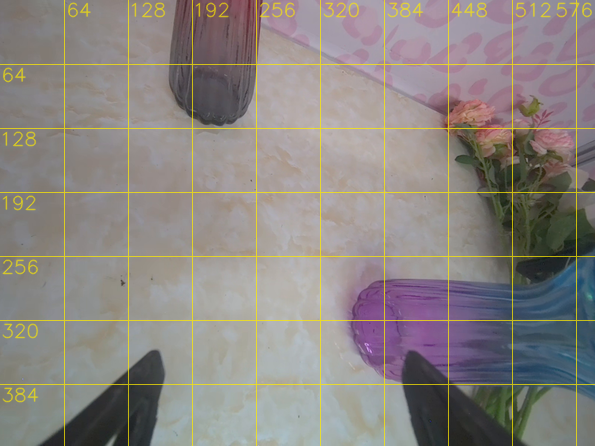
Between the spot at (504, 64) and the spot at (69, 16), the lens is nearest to the spot at (69, 16).
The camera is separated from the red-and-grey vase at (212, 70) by twenty-six centimetres.
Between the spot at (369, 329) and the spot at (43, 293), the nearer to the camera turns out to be the spot at (43, 293).
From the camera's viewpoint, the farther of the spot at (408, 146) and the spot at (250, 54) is the spot at (408, 146).
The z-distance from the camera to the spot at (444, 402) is seven centimetres.
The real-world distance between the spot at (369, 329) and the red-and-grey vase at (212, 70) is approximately thirty-two centimetres.
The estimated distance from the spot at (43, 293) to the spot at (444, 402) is thirty centimetres.
